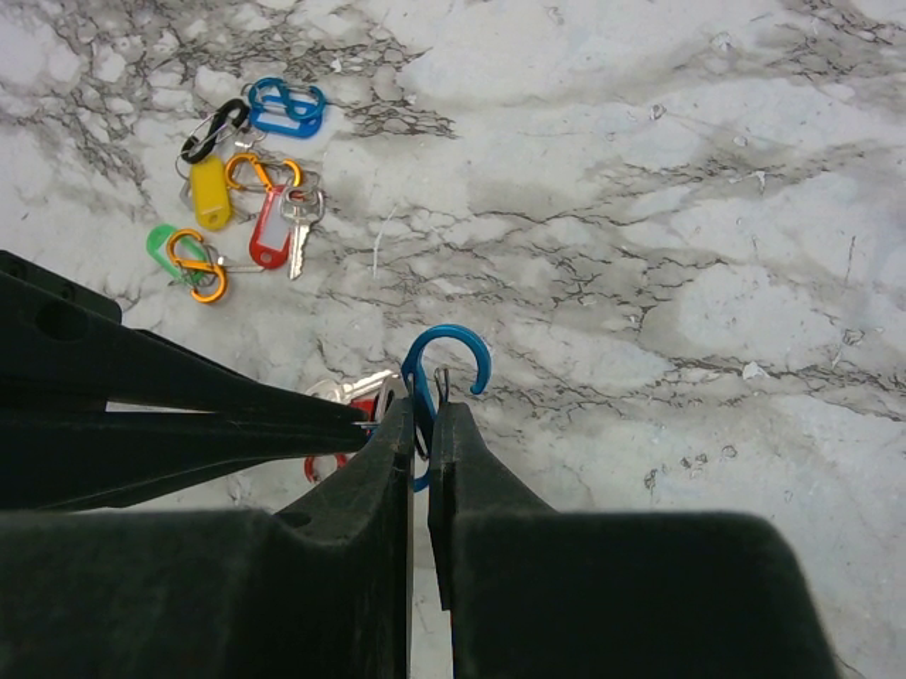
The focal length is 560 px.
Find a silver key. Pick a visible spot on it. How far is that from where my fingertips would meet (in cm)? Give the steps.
Where the fingertips would meet: at (430, 410), depth ≈ 14.9 cm
Silver key: at (300, 205), depth ≈ 31.5 cm
Ahead = object depth - fingertip depth = 31.5 - 14.9 = 16.6 cm
Right of the fingertips ≈ -8.1 cm
Down from the fingertips ≈ -9.5 cm
Distance = sqrt(ahead^2 + right^2 + down^2) = sqrt(16.6^2 + (-8.1)^2 + (-9.5)^2) = 20.8 cm
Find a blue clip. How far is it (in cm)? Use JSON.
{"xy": [414, 374], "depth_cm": 14.8}
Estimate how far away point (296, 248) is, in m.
0.313
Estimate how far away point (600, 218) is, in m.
0.273
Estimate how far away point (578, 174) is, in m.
0.279
